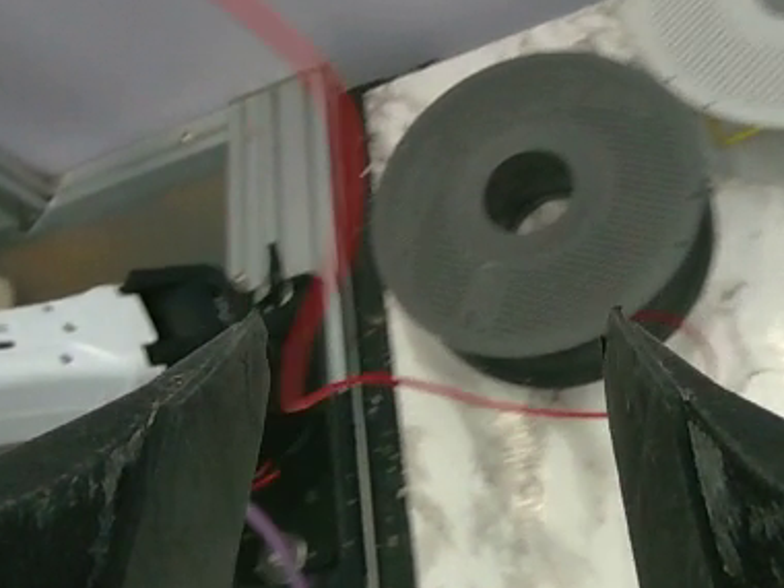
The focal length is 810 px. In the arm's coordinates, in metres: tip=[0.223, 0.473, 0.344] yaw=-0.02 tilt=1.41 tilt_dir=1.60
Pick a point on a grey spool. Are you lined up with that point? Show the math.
Grey spool: pixel (574, 135)
Going straight down, the gripper lands at: (660, 570)
Error right in the picture ≈ -0.011 m
Error up in the picture ≈ 0.229 m
Picture right, in the arm's axes = (cos(yaw), sin(yaw)) = (cos(-0.02), sin(-0.02)) = (1.000, -0.020)
Picture up, in the arm's axes = (-sin(yaw), cos(yaw)) = (0.020, 1.000)
Move = error right × picture right + error up × picture up = -0.011 × (1.000, -0.020) + 0.229 × (0.020, 1.000) = (-0.006, 0.229) m
Goal = tip + move = (0.223, 0.473) + (-0.006, 0.229) = (0.217, 0.702) m
Length of the move = √((-0.006)² + 0.229²) = 0.229 m
Lined up (within 0.02 m)? 0.229 ≥ 0.02, so no
